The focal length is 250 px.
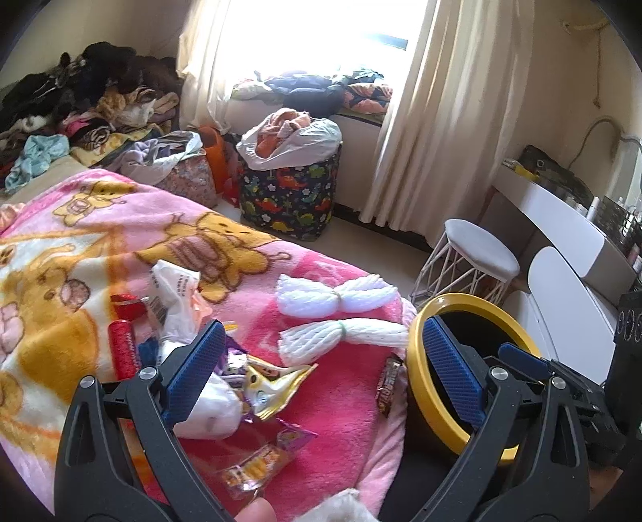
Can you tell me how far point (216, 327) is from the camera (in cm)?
10.2

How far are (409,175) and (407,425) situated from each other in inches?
47.59

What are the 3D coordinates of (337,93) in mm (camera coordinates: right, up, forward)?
(95, 913, 1174)

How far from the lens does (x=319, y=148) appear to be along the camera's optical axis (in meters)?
1.02

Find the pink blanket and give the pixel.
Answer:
[80, 249]

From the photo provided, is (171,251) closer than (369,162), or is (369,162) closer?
(171,251)

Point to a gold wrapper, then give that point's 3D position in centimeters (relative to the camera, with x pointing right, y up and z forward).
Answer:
(277, 386), at (-3.5, -10.6, 17.9)

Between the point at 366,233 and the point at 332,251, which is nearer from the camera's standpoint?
the point at 332,251

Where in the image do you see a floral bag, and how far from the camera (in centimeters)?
(189, 181), 113.8 centimeters

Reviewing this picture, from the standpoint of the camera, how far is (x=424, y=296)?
45.14 inches

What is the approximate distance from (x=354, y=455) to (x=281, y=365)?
11.7 centimetres

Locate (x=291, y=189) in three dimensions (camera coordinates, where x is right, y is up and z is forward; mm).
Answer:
(-134, 305, 1105)

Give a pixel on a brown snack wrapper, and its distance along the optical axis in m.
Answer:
[388, 386], 0.222 m

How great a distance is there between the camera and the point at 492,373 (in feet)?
0.21

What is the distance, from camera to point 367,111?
1.21 meters

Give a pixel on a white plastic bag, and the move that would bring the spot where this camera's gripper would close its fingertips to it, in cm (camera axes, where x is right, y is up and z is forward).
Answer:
(177, 289), offset (-13.1, 0.4, 6.6)

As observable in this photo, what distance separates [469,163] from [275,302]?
122.2cm

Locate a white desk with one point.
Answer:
(562,217)

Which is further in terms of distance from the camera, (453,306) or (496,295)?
(496,295)

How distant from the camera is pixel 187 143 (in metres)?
1.12

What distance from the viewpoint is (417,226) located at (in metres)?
1.39

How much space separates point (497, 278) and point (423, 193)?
72.2 cm

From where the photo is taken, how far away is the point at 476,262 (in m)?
0.69
